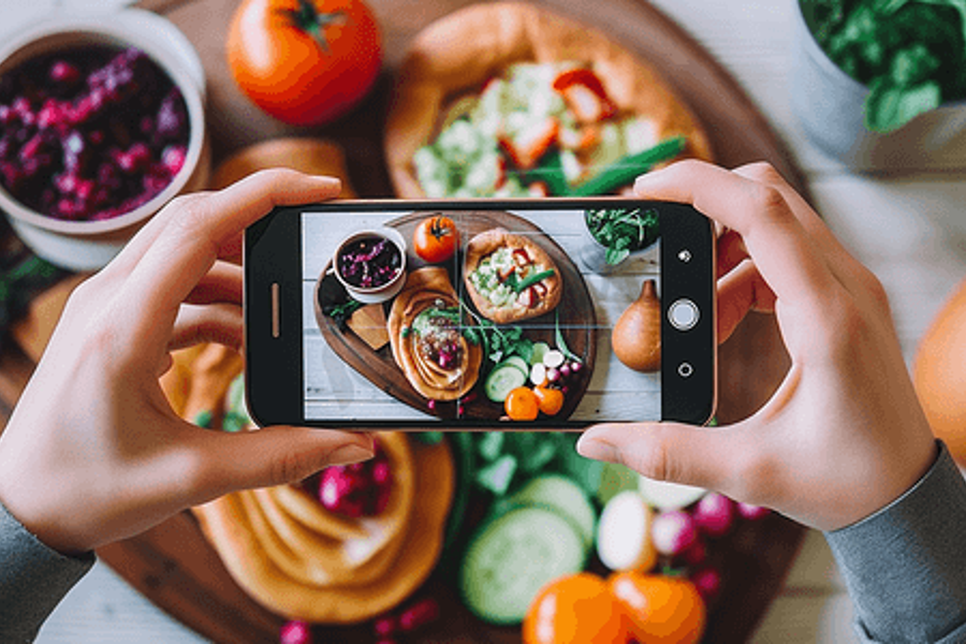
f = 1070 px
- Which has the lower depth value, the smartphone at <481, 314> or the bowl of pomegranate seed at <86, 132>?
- the smartphone
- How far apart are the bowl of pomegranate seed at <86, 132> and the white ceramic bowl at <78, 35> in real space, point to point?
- approximately 3.9 centimetres
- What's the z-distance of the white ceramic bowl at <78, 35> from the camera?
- approximately 43.4 centimetres
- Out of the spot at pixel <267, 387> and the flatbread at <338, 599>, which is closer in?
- the spot at pixel <267, 387>
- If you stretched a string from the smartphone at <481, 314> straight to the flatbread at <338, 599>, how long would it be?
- approximately 16.2 centimetres
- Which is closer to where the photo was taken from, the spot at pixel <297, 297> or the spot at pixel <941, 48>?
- the spot at pixel <297, 297>
